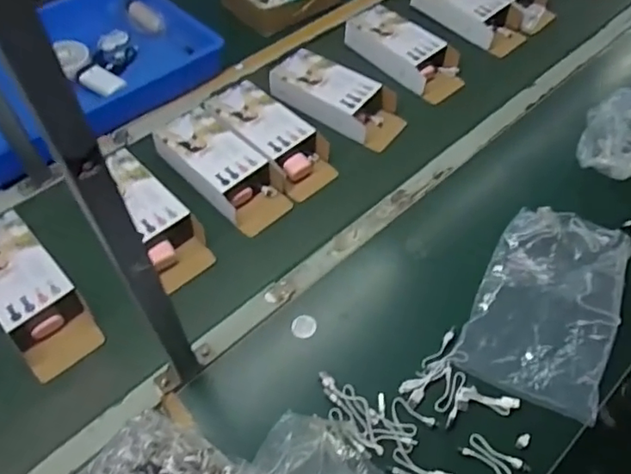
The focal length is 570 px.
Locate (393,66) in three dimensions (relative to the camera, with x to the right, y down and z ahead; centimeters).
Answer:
(14.4, -31.1, 103.1)

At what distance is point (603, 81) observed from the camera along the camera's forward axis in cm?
134.3

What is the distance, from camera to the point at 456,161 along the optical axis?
94.9 centimetres

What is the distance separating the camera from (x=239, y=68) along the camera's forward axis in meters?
1.09

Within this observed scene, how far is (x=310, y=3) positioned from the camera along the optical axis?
3.792 feet

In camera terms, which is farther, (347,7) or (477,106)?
(347,7)

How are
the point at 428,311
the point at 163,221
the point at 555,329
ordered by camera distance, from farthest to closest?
1. the point at 428,311
2. the point at 163,221
3. the point at 555,329

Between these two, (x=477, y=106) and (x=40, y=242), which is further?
(x=477, y=106)

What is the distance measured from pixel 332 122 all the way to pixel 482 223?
0.60m

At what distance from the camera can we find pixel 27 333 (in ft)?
2.55

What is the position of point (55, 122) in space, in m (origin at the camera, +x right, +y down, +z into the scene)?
(-0.177, -0.078, 0.402)

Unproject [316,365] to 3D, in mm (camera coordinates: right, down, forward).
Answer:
(3, 255, 1127)

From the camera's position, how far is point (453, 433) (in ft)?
2.27

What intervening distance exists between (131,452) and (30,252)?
341mm

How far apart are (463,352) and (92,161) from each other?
0.52 metres

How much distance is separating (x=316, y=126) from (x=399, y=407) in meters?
0.49

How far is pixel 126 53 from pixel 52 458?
0.74 m

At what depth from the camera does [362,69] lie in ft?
3.44

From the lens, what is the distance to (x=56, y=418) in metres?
0.77

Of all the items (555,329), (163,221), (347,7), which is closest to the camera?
(555,329)

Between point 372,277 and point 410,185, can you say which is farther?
point 372,277

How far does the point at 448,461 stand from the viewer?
2.204 feet

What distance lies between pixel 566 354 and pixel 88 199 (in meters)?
0.60
